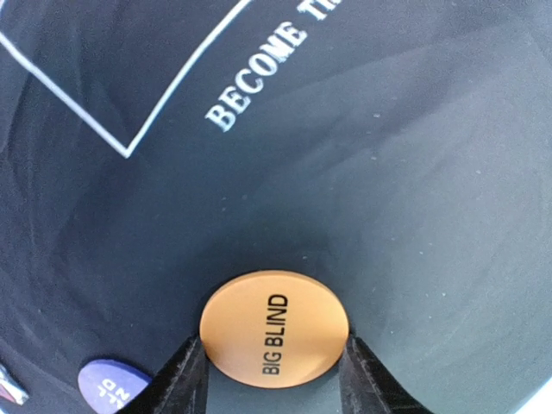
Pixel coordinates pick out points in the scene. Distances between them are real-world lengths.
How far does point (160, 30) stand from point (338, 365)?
0.12 meters

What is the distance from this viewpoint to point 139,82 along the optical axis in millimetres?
73

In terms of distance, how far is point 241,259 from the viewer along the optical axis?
0.279ft

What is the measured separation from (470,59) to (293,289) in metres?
0.09

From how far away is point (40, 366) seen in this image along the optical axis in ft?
0.33

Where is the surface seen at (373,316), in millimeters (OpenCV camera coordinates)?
(33, 38, 90)

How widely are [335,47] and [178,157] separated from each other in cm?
5.2

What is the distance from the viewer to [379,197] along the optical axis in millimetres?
80

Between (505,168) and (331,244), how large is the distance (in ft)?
0.22

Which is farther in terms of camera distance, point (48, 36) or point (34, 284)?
point (34, 284)

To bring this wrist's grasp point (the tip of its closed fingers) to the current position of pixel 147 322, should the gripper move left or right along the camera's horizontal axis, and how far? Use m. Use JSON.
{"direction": "left", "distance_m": 0.044}

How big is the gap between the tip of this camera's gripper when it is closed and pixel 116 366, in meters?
0.07

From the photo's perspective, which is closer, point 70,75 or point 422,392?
point 70,75

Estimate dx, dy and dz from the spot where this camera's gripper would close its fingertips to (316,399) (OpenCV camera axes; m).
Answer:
(0.017, 0.027, 0.006)

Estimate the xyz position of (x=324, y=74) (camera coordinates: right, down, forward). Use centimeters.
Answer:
(1.4, -3.4, 7.3)

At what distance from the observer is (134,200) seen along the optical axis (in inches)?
3.19

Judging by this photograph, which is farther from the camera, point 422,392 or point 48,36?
point 422,392

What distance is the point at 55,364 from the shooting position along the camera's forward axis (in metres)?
0.10

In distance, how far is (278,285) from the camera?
8.4cm

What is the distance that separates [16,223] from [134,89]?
73 millimetres

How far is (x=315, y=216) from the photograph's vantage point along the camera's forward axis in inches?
3.22

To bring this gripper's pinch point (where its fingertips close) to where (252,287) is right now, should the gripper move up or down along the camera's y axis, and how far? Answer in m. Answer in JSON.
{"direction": "up", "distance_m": 0.027}

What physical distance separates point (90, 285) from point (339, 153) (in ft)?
0.31

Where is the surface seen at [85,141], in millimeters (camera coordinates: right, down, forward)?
(-58, -19, 77)

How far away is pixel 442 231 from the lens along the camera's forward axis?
0.272 ft
